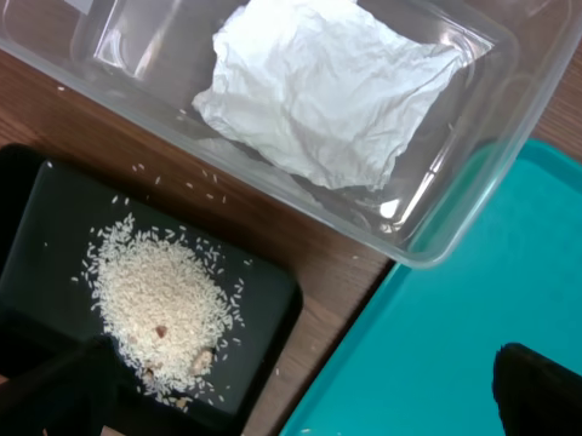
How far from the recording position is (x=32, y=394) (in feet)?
0.223

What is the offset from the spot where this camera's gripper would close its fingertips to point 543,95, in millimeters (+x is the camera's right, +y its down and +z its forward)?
(131, -100, 107)

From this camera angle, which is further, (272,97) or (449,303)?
(449,303)

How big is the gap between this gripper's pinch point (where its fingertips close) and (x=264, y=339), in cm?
26.4

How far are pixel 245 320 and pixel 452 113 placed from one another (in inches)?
9.64

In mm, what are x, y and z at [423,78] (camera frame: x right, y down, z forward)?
(88, -93, 258)

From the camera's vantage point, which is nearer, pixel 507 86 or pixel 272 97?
pixel 272 97

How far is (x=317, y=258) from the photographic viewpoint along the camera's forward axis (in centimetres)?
33.6

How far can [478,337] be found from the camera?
323 millimetres

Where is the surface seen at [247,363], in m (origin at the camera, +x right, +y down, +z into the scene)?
(-0.038, 0.130, 0.352)

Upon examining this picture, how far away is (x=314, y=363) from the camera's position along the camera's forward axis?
346 mm

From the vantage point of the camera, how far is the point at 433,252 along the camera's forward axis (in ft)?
0.723

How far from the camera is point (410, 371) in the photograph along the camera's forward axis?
1.092ft

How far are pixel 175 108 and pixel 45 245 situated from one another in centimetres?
17.4

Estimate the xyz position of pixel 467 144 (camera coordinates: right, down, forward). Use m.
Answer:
(0.140, -0.058, 0.305)

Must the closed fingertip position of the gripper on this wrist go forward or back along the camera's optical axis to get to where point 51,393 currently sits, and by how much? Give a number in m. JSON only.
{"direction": "back", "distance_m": 0.022}

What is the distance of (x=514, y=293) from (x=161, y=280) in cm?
30.0

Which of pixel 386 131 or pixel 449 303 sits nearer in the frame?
pixel 386 131

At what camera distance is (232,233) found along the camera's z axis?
0.343 meters

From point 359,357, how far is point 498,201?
6.89 inches

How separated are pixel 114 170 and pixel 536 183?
35.4 cm

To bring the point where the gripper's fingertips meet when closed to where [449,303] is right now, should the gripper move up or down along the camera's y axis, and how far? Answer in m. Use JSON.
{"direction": "down", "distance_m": 0.037}

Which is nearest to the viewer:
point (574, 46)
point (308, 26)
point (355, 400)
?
point (574, 46)

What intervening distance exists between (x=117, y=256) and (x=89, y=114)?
12.6 cm

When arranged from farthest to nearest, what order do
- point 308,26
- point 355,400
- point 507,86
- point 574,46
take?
point 355,400 > point 507,86 > point 308,26 > point 574,46

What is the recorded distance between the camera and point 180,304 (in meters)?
0.351

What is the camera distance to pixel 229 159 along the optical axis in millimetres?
318
